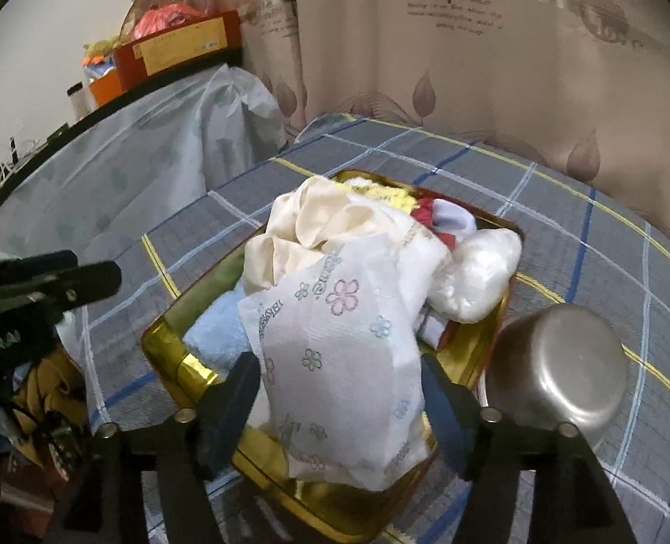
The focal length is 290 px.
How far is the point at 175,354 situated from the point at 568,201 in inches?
17.86

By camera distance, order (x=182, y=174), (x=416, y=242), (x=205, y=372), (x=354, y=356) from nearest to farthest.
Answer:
(x=354, y=356), (x=416, y=242), (x=205, y=372), (x=182, y=174)

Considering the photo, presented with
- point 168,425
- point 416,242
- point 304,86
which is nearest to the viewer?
point 168,425

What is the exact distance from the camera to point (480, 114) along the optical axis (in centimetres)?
36.4

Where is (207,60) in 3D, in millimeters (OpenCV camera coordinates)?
(-334, -559, 554)

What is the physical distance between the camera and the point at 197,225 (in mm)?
307

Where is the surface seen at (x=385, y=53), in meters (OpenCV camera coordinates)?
(0.089, -0.394, 0.406)

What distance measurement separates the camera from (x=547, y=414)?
0.110 m

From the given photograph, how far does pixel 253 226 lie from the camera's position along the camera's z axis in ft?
0.957

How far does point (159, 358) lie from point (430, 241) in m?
0.182

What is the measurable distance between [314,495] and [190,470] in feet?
0.353

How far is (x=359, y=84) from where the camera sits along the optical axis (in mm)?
473

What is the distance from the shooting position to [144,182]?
23.56 inches

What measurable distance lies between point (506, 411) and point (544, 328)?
5.4 cm

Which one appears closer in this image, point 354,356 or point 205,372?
point 354,356

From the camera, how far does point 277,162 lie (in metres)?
0.392

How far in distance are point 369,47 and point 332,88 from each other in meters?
0.112

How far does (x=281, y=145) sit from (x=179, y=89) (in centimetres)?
34.9

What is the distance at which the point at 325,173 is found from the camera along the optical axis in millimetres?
357

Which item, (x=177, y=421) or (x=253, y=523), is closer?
(x=177, y=421)

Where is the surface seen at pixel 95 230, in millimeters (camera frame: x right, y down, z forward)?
(-611, -114, 546)

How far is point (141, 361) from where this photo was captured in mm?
186

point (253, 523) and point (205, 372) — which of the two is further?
point (205, 372)
